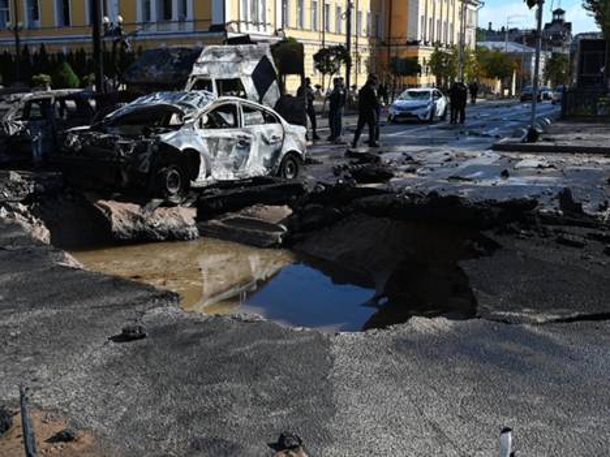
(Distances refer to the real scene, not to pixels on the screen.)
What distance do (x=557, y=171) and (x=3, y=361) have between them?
13565 millimetres

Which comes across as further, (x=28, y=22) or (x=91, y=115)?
(x=28, y=22)

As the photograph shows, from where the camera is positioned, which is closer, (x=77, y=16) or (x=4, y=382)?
(x=4, y=382)

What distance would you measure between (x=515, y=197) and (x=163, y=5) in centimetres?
4648

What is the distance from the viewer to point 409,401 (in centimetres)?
471

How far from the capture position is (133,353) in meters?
5.34

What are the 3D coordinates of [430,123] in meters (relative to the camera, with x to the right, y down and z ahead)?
(5.30, -4.47, 31.90)

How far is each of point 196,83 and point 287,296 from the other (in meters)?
11.3

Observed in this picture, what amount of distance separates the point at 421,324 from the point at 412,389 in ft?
4.11

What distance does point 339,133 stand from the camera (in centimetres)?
2283

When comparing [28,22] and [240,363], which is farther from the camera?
[28,22]

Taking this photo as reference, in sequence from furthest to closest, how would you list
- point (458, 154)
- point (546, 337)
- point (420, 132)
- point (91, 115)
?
point (420, 132), point (458, 154), point (91, 115), point (546, 337)

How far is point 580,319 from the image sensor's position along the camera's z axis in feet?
21.0

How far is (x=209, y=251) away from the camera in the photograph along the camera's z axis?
991 cm

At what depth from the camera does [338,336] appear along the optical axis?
577 cm

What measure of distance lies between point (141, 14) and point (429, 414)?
53.8 metres

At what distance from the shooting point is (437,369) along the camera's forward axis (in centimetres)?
522

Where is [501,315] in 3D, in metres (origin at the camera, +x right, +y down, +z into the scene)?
(1.66, 0.74, 6.45)

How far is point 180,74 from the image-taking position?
18410 millimetres

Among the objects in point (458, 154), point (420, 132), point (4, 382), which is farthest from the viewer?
point (420, 132)

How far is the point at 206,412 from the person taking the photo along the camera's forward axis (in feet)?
14.7

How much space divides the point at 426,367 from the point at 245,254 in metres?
4.91

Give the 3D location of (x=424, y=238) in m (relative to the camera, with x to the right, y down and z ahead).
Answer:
(1.46, 0.13, 9.24)
